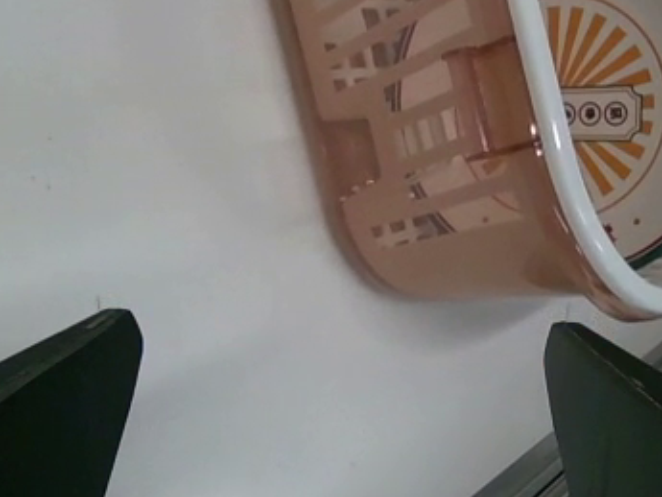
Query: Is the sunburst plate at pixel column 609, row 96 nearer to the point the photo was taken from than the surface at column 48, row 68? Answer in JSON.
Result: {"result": false}
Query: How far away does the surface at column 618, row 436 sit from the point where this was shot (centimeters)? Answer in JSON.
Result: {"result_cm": 10.3}
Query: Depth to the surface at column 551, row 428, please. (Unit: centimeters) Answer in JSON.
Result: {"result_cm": 55.7}
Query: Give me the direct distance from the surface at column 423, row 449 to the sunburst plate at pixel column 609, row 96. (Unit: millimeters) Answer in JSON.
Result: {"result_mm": 231}
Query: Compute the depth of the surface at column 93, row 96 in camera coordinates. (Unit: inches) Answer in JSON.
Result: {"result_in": 13.4}
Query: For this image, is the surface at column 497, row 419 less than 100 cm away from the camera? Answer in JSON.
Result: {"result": true}
